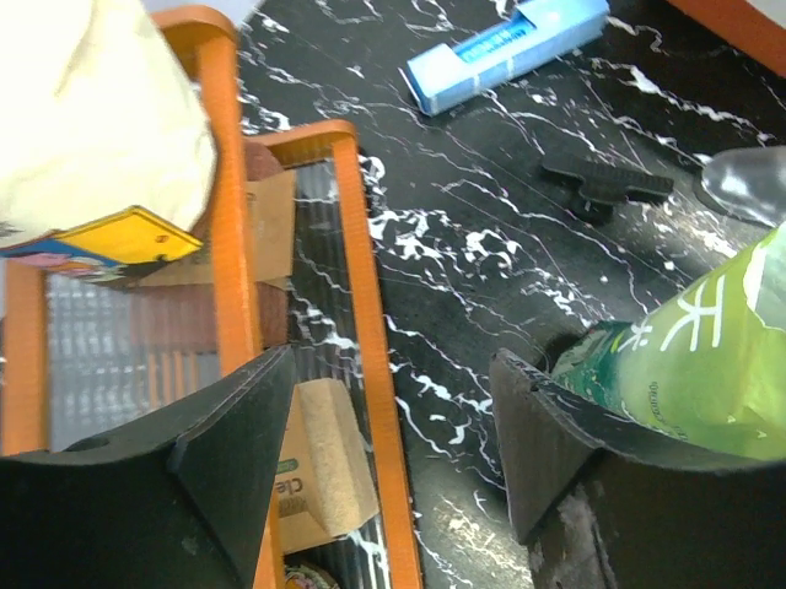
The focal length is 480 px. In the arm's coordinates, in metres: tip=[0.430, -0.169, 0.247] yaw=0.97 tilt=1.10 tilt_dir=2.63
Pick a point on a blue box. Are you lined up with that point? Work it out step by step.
Blue box: at (544, 30)
Going straight down, the gripper lands at: (442, 391)
Error right in the picture ≈ 0.089 m
Error up in the picture ≈ 0.280 m
Picture right, in the arm's axes = (cos(yaw), sin(yaw)) = (cos(0.97), sin(0.97)) = (0.565, 0.825)
Picture up, in the arm's axes = (-sin(yaw), cos(yaw)) = (-0.825, 0.565)
Move = error right × picture right + error up × picture up = 0.089 × (0.565, 0.825) + 0.280 × (-0.825, 0.565) = (-0.181, 0.232) m
New position = tip + move = (0.430, -0.169) + (-0.181, 0.232) = (0.249, 0.063) m
Distance to move = √((-0.181)² + 0.232²) = 0.294 m
Lined up (within 0.02 m)? 0.294 ≥ 0.02, so no
